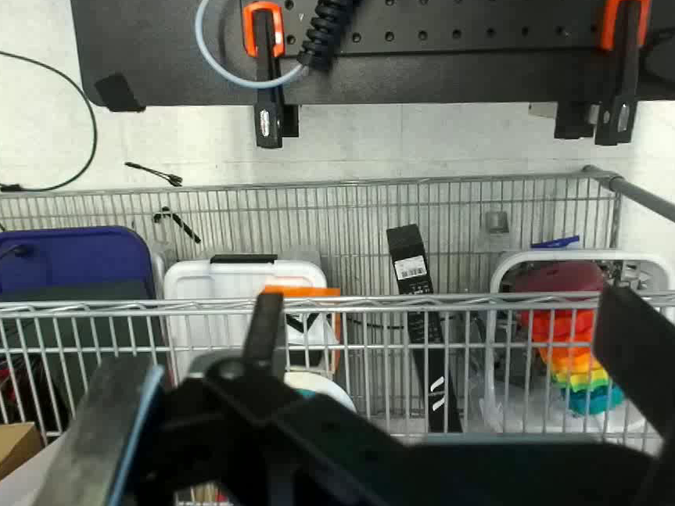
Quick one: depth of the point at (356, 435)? 0.091 m
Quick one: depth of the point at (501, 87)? 0.449 m
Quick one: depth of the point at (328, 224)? 1.249 m
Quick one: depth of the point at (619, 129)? 0.414 m
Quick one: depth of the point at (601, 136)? 0.430 m
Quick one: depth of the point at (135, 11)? 0.456 m
